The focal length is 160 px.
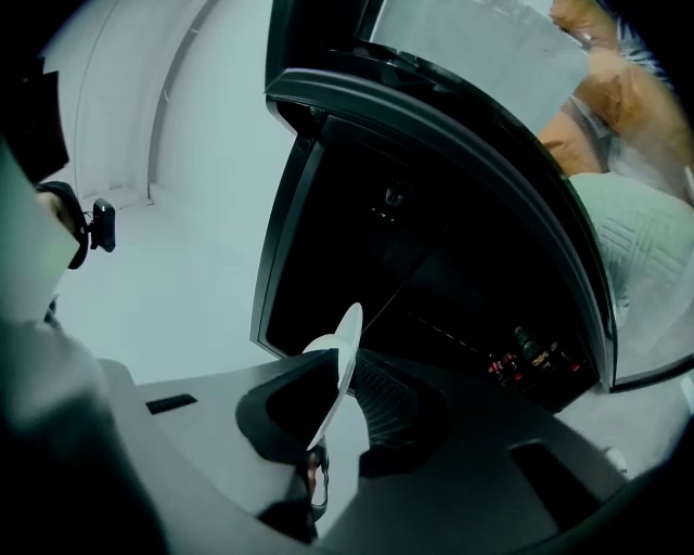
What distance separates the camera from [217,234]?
2.405 ft

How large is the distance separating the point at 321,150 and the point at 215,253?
963mm

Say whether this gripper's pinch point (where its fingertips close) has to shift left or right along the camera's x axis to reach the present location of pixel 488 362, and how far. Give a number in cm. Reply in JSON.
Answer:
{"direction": "right", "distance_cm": 51.9}

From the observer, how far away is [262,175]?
21.50 inches

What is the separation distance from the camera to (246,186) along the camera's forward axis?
1.909ft

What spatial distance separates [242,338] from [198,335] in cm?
16.3

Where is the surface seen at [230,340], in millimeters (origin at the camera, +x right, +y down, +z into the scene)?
(-425, 248, 500)

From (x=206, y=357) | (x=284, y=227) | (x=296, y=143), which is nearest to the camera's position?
(x=296, y=143)

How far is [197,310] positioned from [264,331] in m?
0.547

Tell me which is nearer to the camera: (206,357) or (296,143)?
(296,143)

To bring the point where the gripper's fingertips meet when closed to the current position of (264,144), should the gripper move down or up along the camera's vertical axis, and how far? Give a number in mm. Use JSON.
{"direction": "up", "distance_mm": 544}

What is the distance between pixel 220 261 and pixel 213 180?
41.4 cm

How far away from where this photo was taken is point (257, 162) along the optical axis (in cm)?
52.5

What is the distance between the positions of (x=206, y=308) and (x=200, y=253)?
0.375m

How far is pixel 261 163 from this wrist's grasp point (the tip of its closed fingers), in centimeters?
71.5

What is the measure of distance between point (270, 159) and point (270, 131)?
0.363 feet

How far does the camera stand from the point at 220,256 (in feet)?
2.494

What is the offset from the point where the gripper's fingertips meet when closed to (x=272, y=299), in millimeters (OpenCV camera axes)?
(-83, -21, 81)

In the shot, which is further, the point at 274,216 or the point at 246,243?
the point at 246,243

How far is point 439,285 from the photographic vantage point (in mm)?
438

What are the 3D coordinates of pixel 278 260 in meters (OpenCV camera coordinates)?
(-0.069, -0.013, 0.157)

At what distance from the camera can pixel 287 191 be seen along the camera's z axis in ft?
0.398

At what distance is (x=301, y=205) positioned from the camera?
0.126m

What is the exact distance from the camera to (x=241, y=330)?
1.811 feet

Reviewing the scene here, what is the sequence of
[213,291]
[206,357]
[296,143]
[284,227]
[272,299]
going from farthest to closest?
[213,291], [206,357], [272,299], [284,227], [296,143]

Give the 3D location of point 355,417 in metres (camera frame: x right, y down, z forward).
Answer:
(0.030, 0.527, 0.481)

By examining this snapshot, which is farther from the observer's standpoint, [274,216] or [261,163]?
[261,163]
